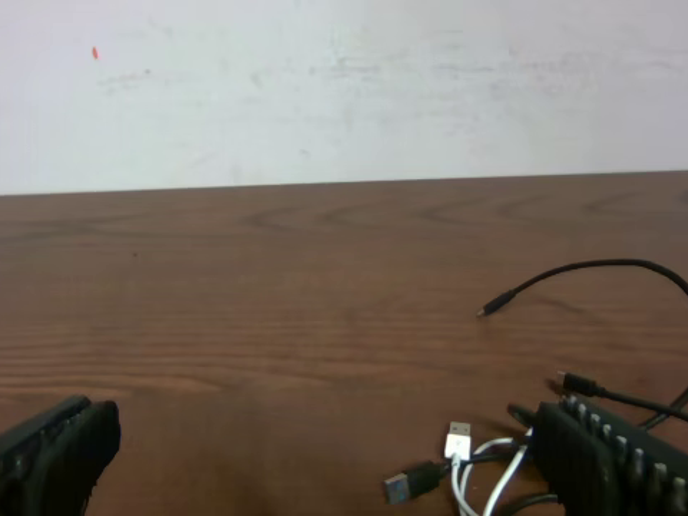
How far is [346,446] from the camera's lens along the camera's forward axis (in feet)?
0.909

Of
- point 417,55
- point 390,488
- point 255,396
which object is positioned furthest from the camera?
point 417,55

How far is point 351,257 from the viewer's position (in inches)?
17.89

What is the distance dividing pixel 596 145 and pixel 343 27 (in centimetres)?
36.0

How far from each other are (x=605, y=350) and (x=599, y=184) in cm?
33.2

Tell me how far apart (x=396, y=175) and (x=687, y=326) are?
350 millimetres

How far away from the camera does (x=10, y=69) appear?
0.503 m

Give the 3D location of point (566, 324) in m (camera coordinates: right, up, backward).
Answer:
(0.176, -0.053, -0.373)

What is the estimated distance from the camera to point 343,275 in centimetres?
42.8

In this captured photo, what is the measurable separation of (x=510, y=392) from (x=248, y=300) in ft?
0.714

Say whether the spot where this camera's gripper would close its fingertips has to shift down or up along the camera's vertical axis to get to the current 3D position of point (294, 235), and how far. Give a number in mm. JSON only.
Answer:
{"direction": "up", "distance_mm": 57}

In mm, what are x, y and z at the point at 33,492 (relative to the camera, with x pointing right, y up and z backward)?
(-52, -39, -75)

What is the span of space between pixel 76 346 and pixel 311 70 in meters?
0.377

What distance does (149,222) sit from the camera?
514mm

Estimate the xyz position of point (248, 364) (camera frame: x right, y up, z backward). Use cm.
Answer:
(-6.9, -7.7, -33.4)

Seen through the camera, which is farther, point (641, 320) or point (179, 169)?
point (179, 169)

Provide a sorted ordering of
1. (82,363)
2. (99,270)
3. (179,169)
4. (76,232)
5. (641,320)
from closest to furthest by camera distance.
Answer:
(82,363)
(641,320)
(99,270)
(76,232)
(179,169)

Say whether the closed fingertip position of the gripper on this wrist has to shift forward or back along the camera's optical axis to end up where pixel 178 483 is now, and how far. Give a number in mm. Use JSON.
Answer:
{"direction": "forward", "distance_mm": 159}

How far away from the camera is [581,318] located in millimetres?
378

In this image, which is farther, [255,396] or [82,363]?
[82,363]

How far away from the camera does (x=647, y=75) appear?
0.571 metres

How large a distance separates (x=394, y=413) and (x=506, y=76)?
17.22 inches

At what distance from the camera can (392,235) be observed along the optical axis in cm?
49.0

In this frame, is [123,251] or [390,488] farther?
[123,251]

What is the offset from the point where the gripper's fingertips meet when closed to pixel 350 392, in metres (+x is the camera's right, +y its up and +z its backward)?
(0.008, -0.056, -0.217)

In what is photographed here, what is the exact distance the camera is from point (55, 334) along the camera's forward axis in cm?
35.7

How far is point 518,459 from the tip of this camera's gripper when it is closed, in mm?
220
